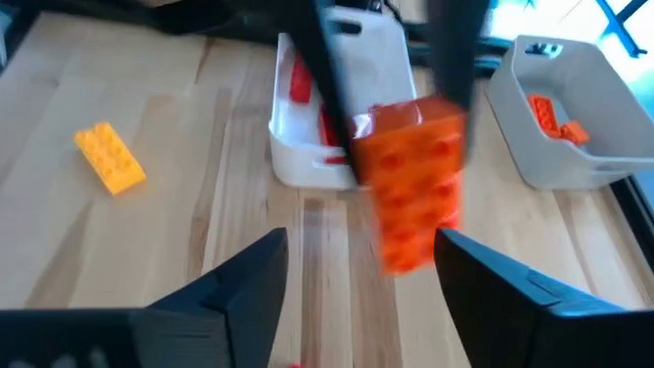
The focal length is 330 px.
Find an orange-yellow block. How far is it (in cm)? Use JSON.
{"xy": [107, 154], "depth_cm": 29.5}
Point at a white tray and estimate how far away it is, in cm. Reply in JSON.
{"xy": [371, 51], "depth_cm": 42.7}
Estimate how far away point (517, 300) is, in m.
0.07
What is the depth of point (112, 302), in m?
0.26
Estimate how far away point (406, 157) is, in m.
0.12
